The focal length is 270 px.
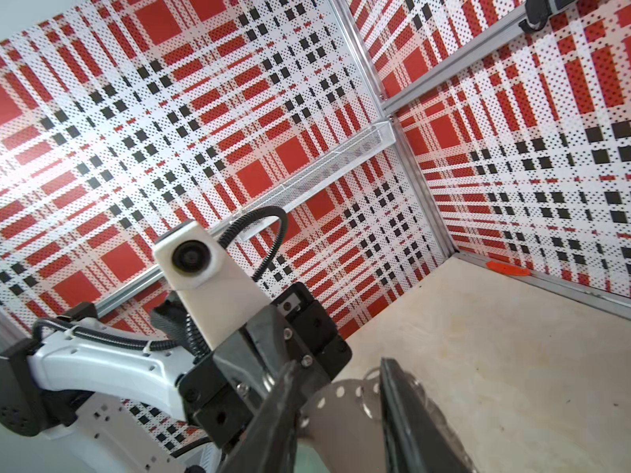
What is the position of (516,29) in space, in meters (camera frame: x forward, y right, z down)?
(0.324, 0.267, -0.257)

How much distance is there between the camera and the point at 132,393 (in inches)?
12.35

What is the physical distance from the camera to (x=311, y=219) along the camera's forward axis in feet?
2.483

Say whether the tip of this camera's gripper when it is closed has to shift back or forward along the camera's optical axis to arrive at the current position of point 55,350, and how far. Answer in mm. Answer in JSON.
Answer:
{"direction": "forward", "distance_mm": 229}

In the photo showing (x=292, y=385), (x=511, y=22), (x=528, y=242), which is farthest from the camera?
(x=528, y=242)

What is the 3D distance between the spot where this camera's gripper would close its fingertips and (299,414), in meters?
0.019

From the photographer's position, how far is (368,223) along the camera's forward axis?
788mm

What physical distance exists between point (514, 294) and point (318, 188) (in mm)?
498

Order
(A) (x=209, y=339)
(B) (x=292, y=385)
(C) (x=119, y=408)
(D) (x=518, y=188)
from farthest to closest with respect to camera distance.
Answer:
(D) (x=518, y=188)
(C) (x=119, y=408)
(A) (x=209, y=339)
(B) (x=292, y=385)

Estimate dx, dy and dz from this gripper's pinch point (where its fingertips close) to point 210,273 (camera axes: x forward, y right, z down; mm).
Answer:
(85, -75, -26)

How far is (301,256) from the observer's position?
30.16 inches

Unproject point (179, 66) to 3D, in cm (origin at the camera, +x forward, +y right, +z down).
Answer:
(65.0, -31.6, -37.5)

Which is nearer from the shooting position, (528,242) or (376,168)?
(528,242)

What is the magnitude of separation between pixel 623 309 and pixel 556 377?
17.1cm

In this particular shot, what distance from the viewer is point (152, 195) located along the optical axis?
0.680 m

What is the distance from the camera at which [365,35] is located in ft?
2.164

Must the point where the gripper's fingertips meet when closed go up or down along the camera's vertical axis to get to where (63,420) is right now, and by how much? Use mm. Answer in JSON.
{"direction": "down", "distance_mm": 151}

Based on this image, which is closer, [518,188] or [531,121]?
[531,121]

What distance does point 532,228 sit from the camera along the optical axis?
527 mm

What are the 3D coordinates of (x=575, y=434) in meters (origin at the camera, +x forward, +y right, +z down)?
(0.313, 0.331, 0.236)

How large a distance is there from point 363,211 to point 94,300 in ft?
2.339

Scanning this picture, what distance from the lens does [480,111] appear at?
1.579ft

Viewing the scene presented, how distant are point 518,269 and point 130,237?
3.073 ft

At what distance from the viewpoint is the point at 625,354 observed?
0.342m

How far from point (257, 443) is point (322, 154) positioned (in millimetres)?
723

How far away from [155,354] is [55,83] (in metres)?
0.647

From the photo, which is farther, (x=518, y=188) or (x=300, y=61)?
(x=300, y=61)
